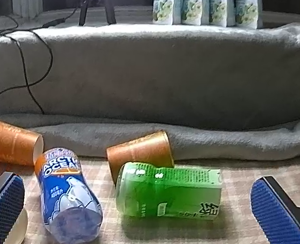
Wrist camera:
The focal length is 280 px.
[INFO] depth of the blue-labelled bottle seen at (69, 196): 27.0 cm
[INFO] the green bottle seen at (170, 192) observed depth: 30.2 cm
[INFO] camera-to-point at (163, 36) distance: 42.4 cm
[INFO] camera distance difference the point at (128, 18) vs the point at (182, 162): 71.4 cm
